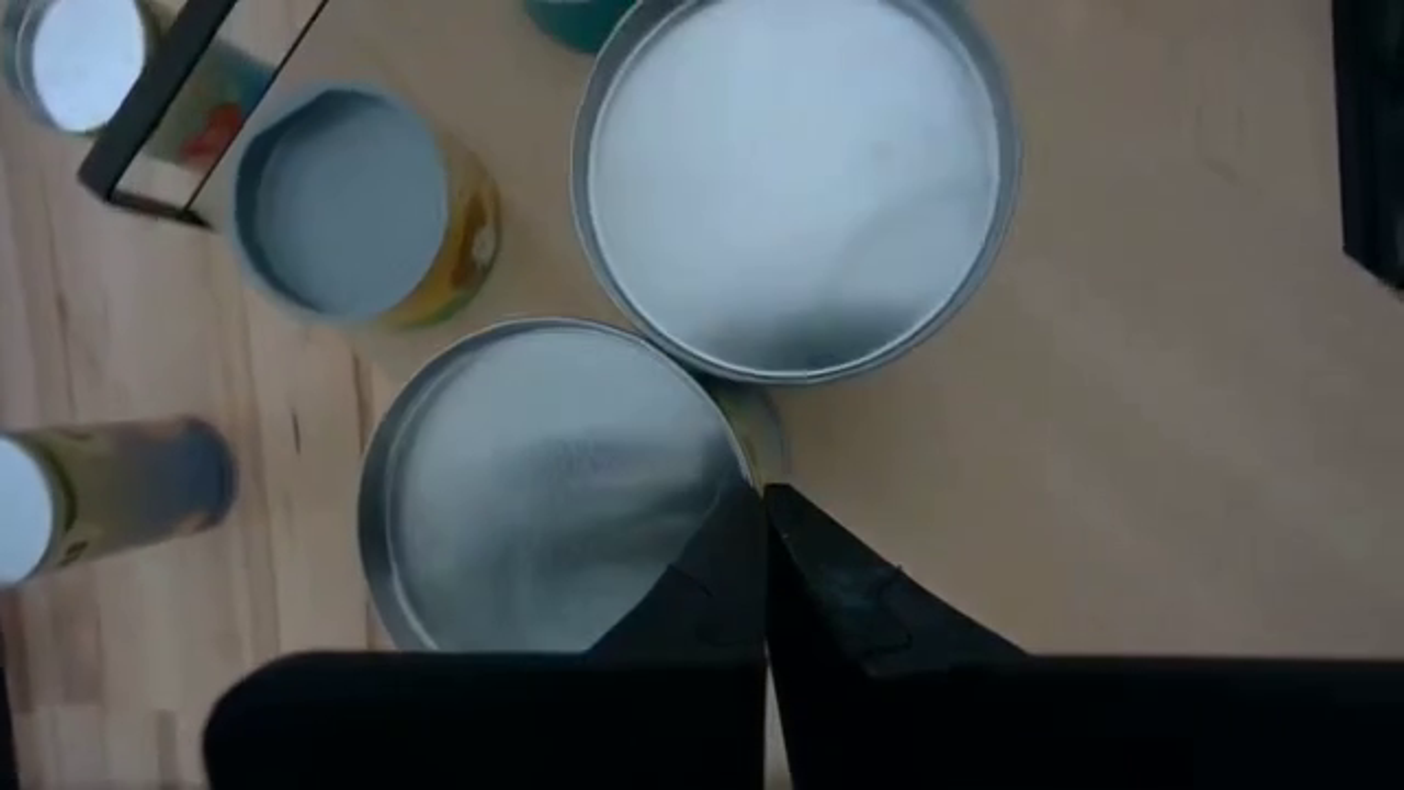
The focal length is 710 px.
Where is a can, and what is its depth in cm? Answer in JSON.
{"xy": [115, 486], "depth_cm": 32.2}
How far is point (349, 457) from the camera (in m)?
0.383
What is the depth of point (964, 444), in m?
0.208
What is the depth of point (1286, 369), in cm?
19.8
